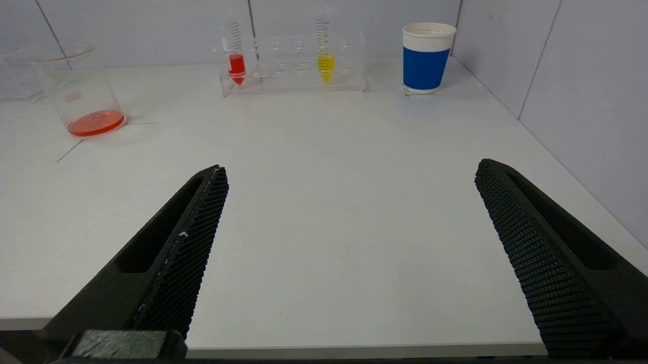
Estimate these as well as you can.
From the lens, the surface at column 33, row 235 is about 305 mm away.
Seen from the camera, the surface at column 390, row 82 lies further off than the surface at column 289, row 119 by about 100 mm.
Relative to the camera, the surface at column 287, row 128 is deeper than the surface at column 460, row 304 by 215 mm.
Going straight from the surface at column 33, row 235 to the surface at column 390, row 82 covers 518 mm.
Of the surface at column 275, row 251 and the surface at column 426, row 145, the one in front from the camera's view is the surface at column 275, row 251.
